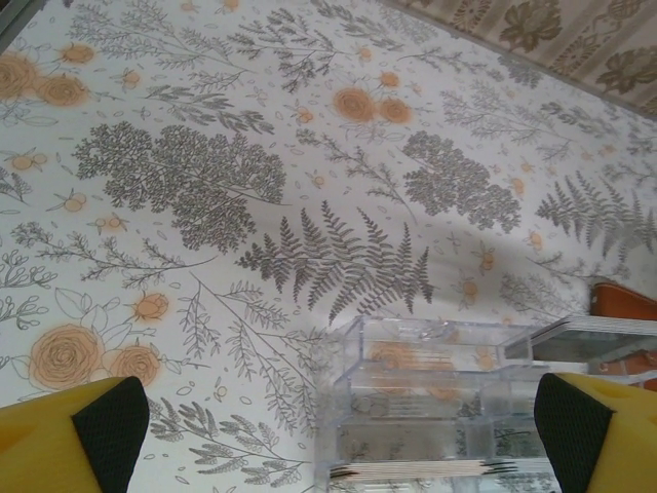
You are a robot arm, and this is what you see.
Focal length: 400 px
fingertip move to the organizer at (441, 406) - right: 3.1 inches; down: 6.4 inches; forward: 5.7 inches
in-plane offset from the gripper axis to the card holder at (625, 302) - right: 10.2 inches; down: 5.0 inches
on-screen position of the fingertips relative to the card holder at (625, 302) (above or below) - below
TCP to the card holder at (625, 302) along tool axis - 9.0 inches
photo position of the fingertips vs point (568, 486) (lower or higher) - higher
